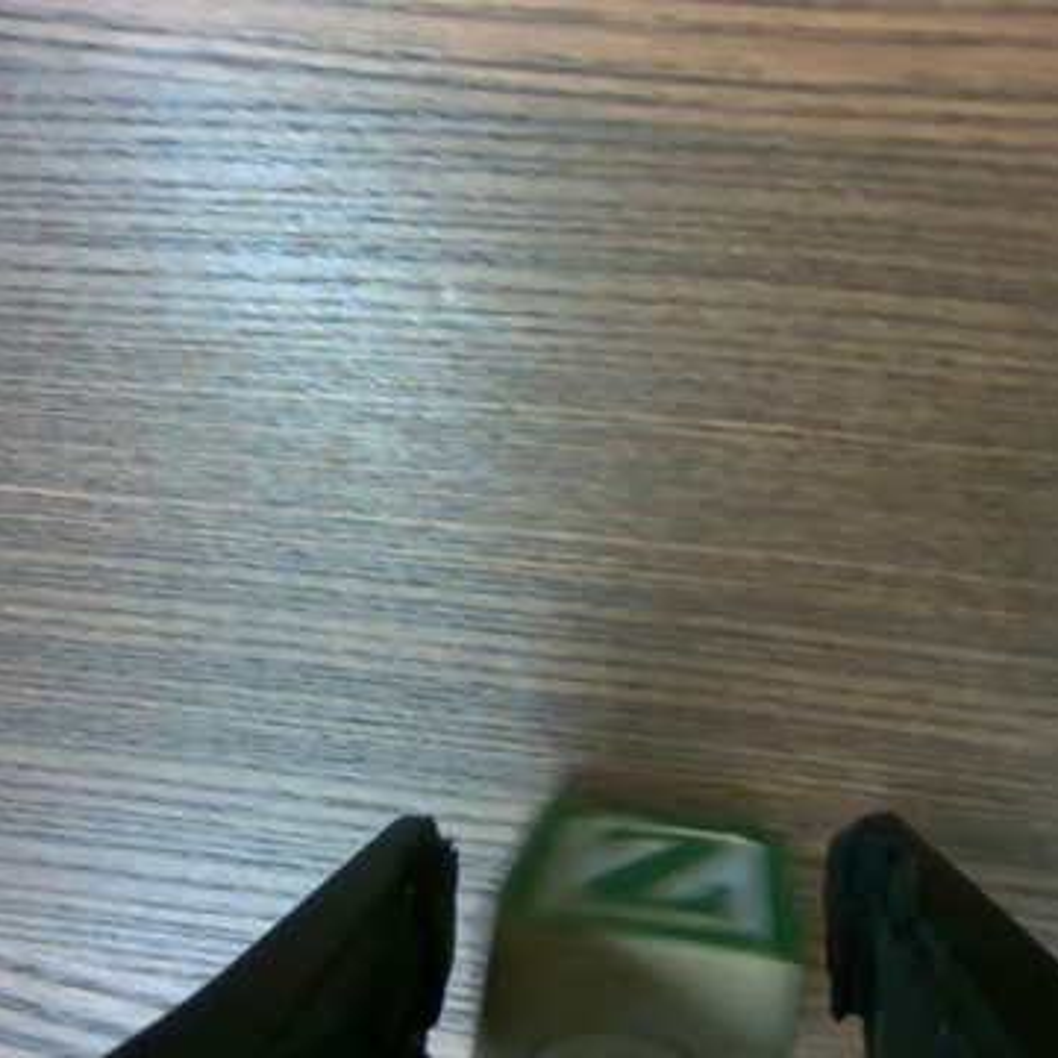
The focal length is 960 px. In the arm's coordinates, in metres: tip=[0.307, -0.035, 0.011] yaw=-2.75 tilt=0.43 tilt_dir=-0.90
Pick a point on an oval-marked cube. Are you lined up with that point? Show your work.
Oval-marked cube: pixel (648, 941)
Where the gripper would land: (647, 869)
Error right in the picture ≈ 0.001 m
Error up in the picture ≈ -0.004 m
Picture right, in the arm's axes = (cos(yaw), sin(yaw)) = (cos(-2.75), sin(-2.75)) = (-0.924, -0.382)
Picture up, in the arm's axes = (-sin(yaw), cos(yaw)) = (0.382, -0.924)
Move = error right · picture right + error up · picture up = 0.001 · (-0.924, -0.382) + (-0.004) · (0.382, -0.924) = (-0.002, 0.003) m
Goal = tip + move = (0.307, -0.035) + (-0.002, 0.003) = (0.305, -0.032) m
Length of the move = √((-0.002)² + 0.003²) = 0.004 m
Lined up (within 0.02 m)? 0.004 < 0.02, so yes
